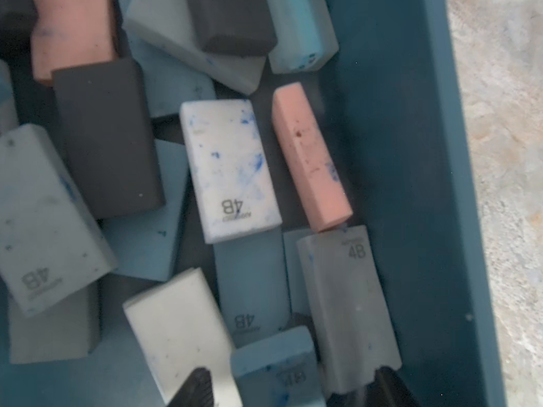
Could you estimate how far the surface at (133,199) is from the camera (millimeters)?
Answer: 112
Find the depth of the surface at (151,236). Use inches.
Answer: 4.8
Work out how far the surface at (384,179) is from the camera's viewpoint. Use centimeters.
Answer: 10.3
